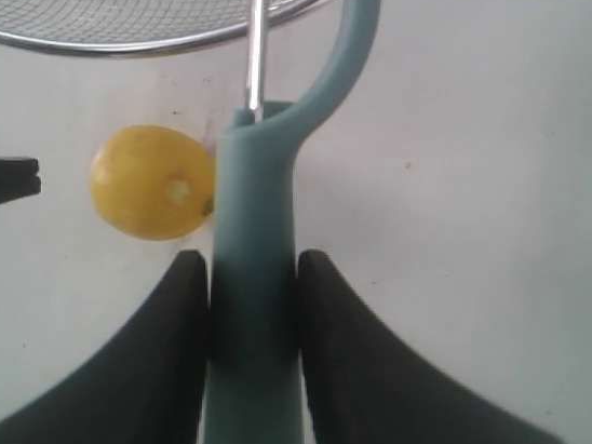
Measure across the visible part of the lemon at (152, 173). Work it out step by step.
Physical size ≈ 5.6 cm
Endpoints: (146, 238), (157, 125)
Size in pixels = √((157 − 146)² + (238 − 125)²) = 114 px
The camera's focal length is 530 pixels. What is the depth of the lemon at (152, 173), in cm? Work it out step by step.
Depth = focal length × physical size / size in pixels = 530 × 5.6 / 114 = 26.0 cm
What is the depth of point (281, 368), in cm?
10.3
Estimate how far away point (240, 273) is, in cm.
10.5
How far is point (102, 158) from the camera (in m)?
0.261
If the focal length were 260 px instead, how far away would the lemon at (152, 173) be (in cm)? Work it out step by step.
Depth = focal length × physical size / size in pixels = 260 × 5.6 / 114 = 12.8 cm
